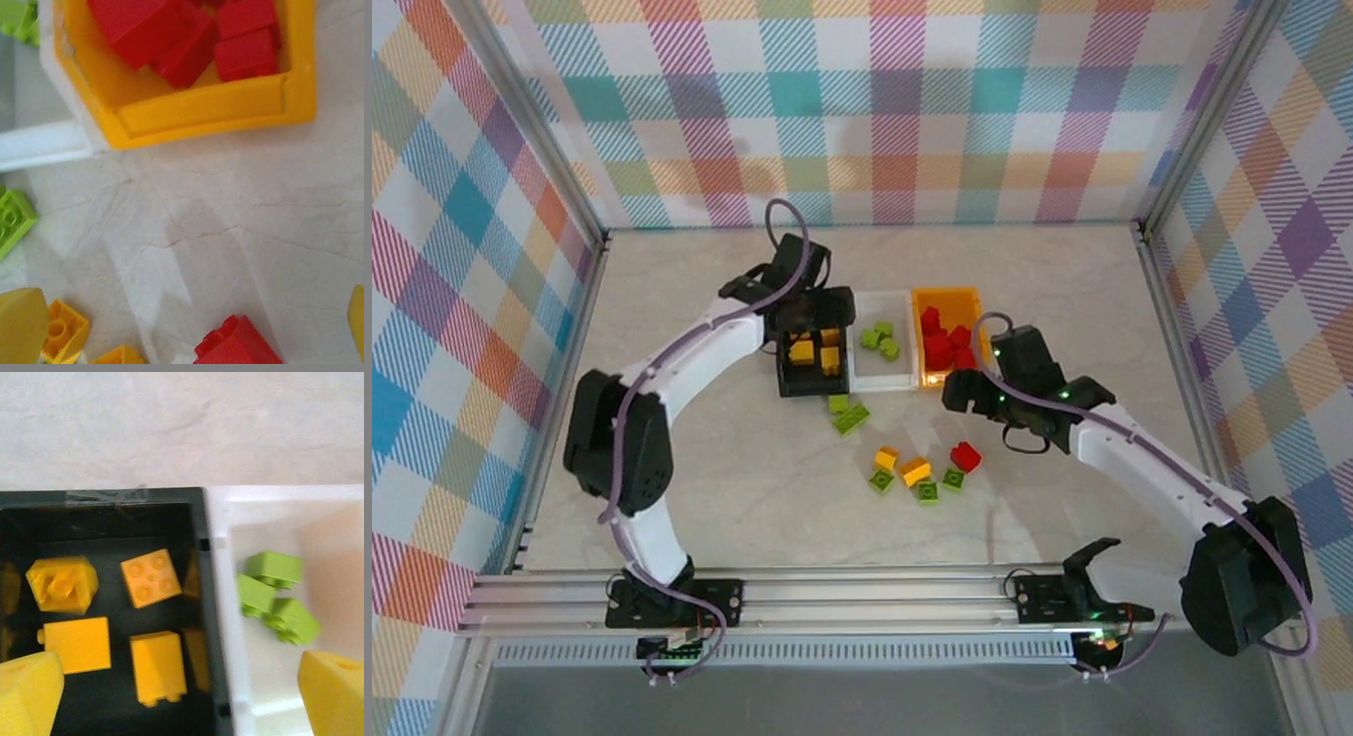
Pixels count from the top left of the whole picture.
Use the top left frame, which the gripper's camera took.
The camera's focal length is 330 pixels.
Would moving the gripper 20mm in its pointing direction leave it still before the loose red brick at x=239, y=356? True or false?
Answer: True.
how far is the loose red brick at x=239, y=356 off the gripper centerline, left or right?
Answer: Right by 2.3cm.
